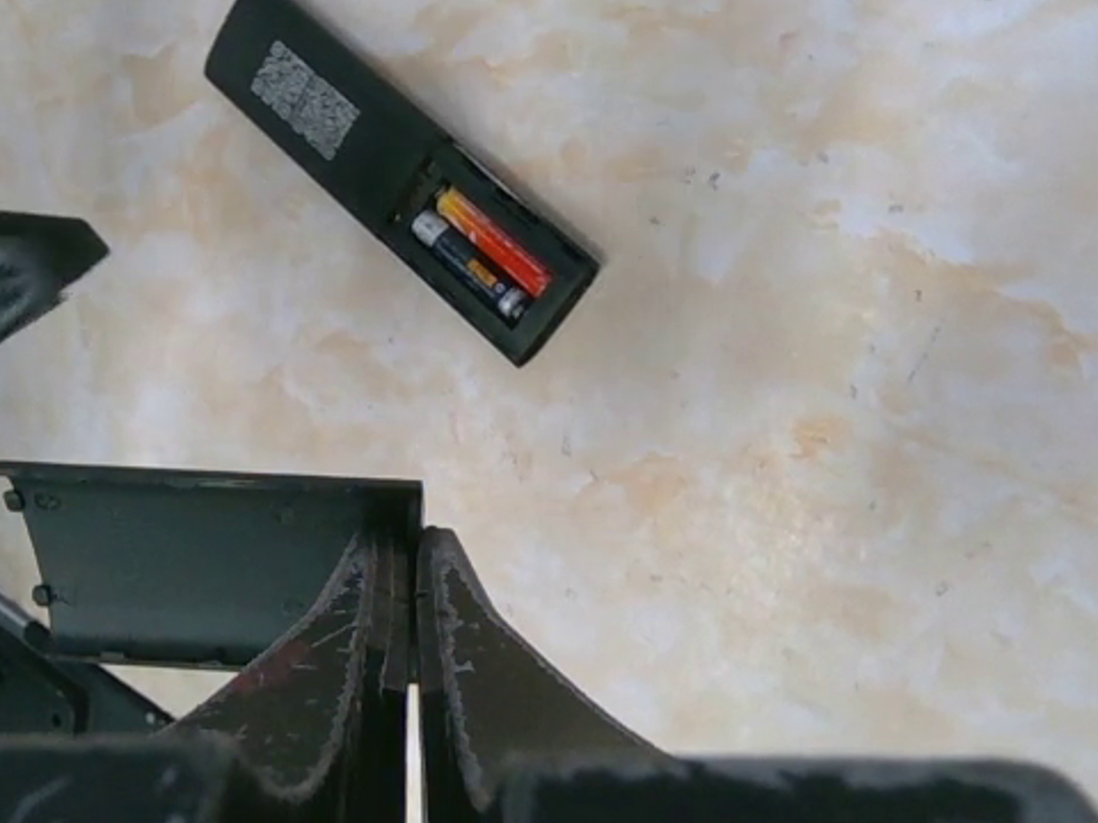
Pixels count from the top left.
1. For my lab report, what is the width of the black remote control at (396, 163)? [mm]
Approximately 38 mm.
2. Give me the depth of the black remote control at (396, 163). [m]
Approximately 0.300 m.
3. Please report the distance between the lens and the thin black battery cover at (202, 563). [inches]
Approximately 5.9 in.
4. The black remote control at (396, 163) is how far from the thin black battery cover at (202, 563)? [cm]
Approximately 18.1 cm.
